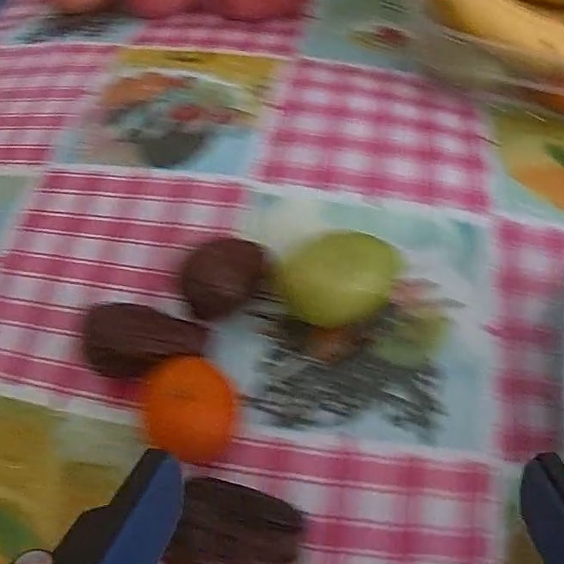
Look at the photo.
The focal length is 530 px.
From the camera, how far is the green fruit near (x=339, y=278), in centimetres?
19.1

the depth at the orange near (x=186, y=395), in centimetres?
16.6

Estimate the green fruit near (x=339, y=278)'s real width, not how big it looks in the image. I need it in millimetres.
47

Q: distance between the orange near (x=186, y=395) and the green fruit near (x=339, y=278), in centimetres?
6.8

